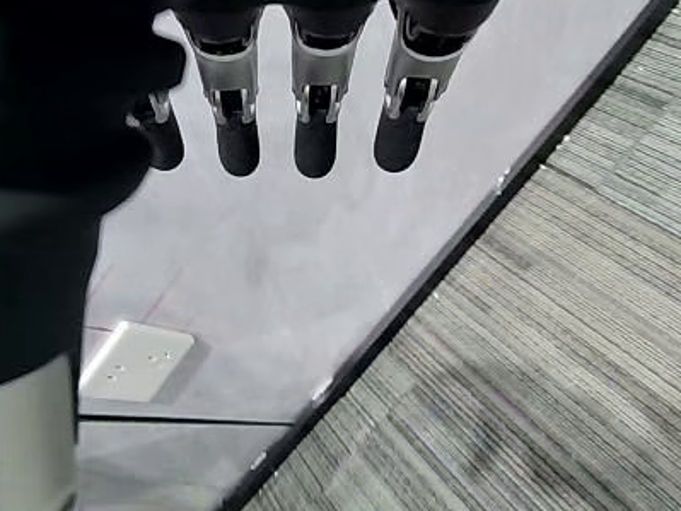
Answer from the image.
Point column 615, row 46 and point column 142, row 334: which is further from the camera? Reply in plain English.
I'd go with point column 615, row 46.
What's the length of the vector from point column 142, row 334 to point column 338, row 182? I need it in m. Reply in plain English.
roughly 0.230 m
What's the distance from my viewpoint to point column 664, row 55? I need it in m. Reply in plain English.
About 0.747 m from the camera.
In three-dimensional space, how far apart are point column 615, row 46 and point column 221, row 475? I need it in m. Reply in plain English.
The distance is about 0.724 m.
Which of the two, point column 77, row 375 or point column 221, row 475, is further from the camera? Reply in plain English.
I'd go with point column 221, row 475.
